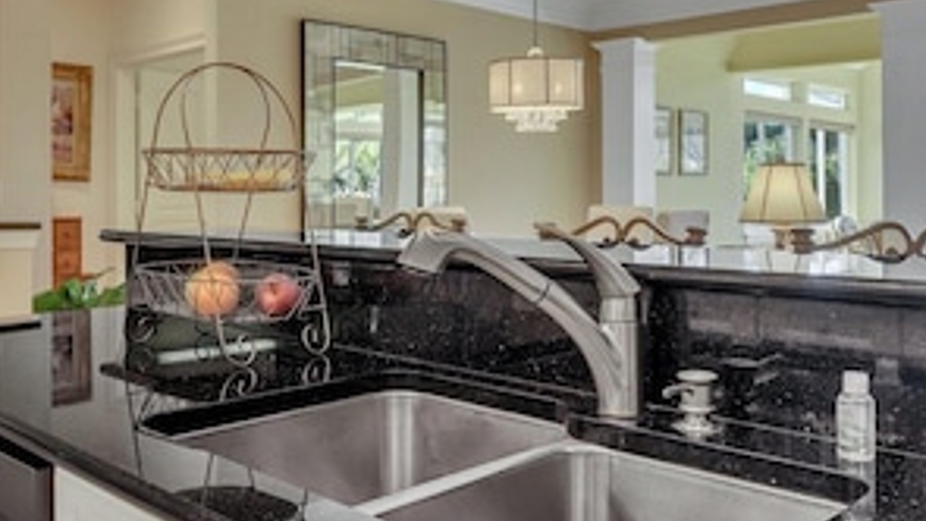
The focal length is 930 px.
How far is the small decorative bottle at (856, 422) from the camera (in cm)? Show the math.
Edge pixels: (856, 368), (856, 462)
Physical size ≈ 10.3 cm
Apparent size = 462 - 368 = 94 px
Distance = focal length * physical size / apparent size = 930 * 10.3 / 94 = 101.9 cm
